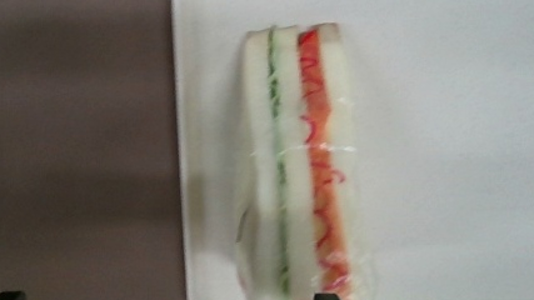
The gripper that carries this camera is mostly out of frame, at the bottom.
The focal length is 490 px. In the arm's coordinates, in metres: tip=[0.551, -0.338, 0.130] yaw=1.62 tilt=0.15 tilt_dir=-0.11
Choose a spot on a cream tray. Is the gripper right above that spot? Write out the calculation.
Cream tray: at (482, 86)
Where the gripper would land: (192, 165)
Error right in the picture ≈ 0.162 m
Error up in the picture ≈ 0.045 m
Picture right, in the arm's axes = (cos(yaw), sin(yaw)) = (cos(1.62), sin(1.62)) = (-0.049, 0.999)
Picture up, in the arm's axes = (-sin(yaw), cos(yaw)) = (-0.999, -0.049)
Move = error right × picture right + error up × picture up = 0.162 × (-0.049, 0.999) + 0.045 × (-0.999, -0.049) = (-0.053, 0.160) m
Target = tip + move = (0.551, -0.338) + (-0.053, 0.160) = (0.498, -0.178) m
Distance to move = √((-0.053)² + 0.160²) = 0.169 m
Lined up (within 0.02 m)? 0.169 ≥ 0.02, so no
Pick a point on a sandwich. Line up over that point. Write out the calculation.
Sandwich: at (303, 171)
Where the gripper would land: (192, 165)
Error right in the picture ≈ 0.054 m
Error up in the picture ≈ 0.018 m
Picture right, in the arm's axes = (cos(yaw), sin(yaw)) = (cos(1.62), sin(1.62)) = (-0.049, 0.999)
Picture up, in the arm's axes = (-sin(yaw), cos(yaw)) = (-0.999, -0.049)
Move = error right × picture right + error up × picture up = 0.054 × (-0.049, 0.999) + 0.018 × (-0.999, -0.049) = (-0.021, 0.053) m
Target = tip + move = (0.551, -0.338) + (-0.021, 0.053) = (0.530, -0.285) m
Distance to move = √((-0.021)² + 0.053²) = 0.057 m
Lined up before moving (within 0.02 m)? 0.057 ≥ 0.02, so no
